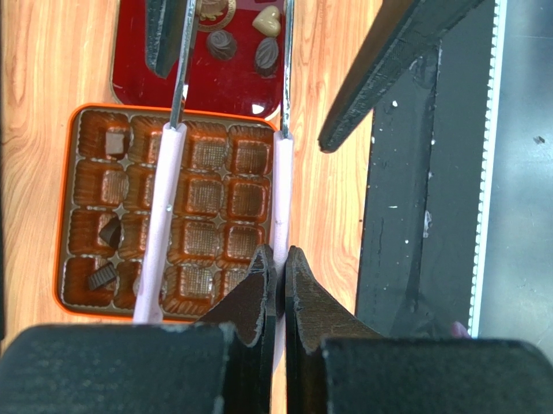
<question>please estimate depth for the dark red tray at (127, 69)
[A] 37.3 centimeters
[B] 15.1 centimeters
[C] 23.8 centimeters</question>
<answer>[A]</answer>
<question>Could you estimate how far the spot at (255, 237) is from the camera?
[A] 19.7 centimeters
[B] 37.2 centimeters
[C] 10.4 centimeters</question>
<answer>[B]</answer>
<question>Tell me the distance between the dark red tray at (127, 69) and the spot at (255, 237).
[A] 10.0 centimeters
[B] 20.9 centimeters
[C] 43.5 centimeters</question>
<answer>[B]</answer>
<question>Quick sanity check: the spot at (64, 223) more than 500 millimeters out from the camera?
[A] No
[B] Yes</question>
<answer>[A]</answer>
